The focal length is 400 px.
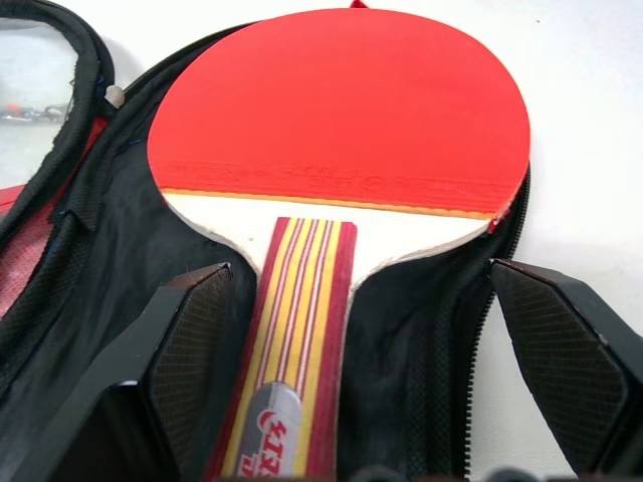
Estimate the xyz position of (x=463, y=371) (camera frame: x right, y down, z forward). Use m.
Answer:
(0.043, 0.038, 0.116)

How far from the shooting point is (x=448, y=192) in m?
0.131

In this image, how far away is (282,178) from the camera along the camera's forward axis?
0.463 ft

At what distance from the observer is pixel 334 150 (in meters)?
0.146

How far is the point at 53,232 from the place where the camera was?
14.3cm

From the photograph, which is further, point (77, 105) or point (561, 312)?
point (77, 105)

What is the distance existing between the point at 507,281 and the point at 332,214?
0.056m

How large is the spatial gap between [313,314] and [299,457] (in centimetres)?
3.4

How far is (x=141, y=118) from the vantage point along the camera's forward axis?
0.602 ft

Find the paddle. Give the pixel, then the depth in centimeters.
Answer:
(337,141), 14.9 centimeters

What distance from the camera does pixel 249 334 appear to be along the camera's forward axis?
10.3 centimetres

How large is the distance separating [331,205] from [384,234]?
21mm

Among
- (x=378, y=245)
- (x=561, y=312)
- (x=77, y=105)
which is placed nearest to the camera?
(x=561, y=312)

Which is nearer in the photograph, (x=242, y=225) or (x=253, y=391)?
(x=253, y=391)

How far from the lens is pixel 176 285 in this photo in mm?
79

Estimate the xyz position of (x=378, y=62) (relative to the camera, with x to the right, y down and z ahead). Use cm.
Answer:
(2.7, -7.8, 17.2)

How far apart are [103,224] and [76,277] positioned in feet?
0.074

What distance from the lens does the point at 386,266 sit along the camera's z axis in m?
0.118
